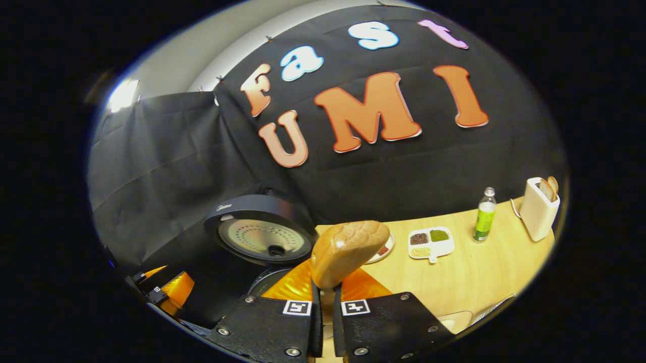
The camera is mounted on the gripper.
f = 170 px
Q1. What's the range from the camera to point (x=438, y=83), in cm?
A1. Approx. 36.5 cm

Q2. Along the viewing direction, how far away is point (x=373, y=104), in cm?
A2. Approx. 53.2 cm

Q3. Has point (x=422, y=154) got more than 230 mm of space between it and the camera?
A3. Yes

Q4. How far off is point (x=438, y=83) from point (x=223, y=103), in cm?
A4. Approx. 117.9 cm

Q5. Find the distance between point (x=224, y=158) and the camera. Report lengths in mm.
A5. Approx. 897 mm

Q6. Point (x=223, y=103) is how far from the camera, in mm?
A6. Approx. 788 mm

